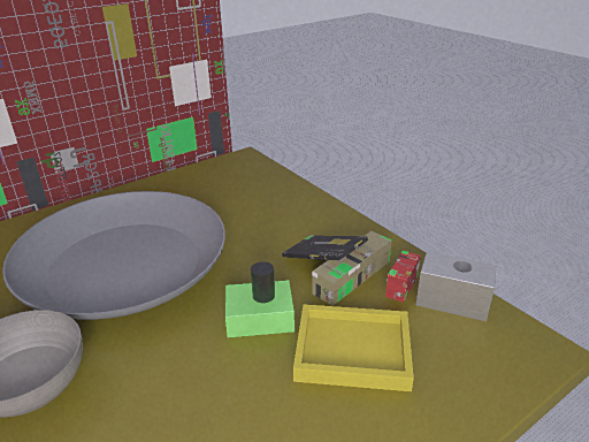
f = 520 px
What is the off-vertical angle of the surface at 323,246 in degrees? 66
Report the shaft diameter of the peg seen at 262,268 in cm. 2.5
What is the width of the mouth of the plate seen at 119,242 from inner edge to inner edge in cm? 26.5
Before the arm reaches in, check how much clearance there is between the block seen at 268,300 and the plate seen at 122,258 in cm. 3.1
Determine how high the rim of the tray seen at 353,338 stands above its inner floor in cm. 1.2
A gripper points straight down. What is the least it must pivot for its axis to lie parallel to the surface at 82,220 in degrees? 50
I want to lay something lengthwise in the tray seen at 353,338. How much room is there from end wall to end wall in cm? 10.1
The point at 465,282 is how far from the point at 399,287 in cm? 7.4
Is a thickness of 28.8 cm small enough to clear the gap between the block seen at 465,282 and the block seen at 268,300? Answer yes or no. No
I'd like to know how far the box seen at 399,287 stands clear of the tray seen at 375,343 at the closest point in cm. 3.7
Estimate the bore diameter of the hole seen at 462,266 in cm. 2.1
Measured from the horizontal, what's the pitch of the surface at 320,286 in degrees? 90
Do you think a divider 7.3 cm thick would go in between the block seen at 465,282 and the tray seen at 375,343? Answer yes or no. No
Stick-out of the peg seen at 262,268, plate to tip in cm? 3.8
